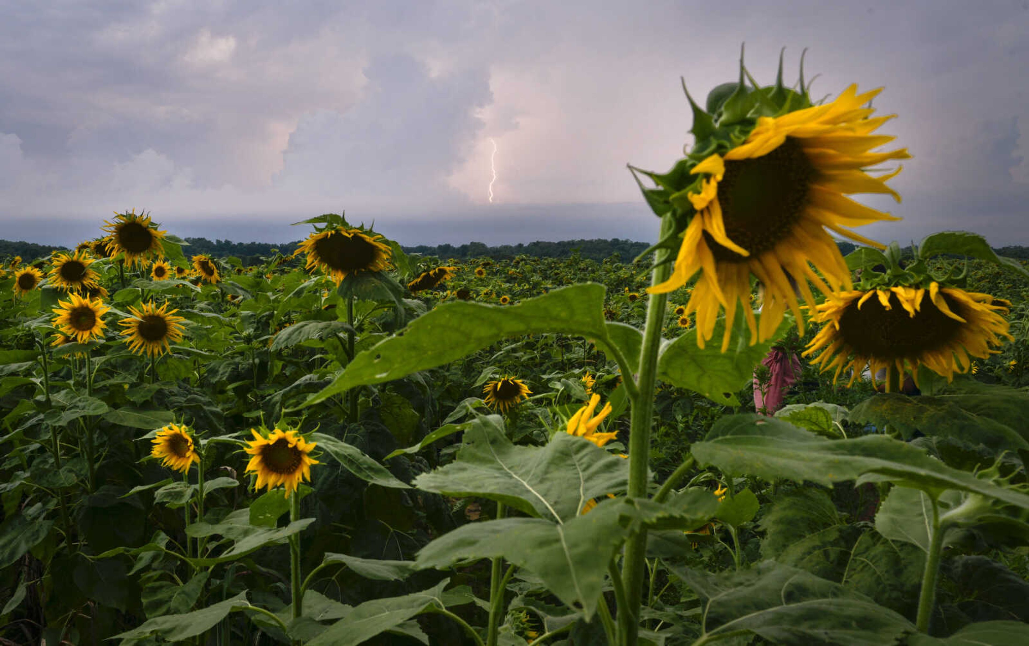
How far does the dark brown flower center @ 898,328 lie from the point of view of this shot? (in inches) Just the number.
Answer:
34.1
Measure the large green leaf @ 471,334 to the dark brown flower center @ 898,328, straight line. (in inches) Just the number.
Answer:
24.5
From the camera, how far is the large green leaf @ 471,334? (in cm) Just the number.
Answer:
48.1
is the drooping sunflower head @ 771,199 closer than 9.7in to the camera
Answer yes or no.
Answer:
no
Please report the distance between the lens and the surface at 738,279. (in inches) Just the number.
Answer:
21.1
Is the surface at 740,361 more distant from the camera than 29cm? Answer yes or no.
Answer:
yes
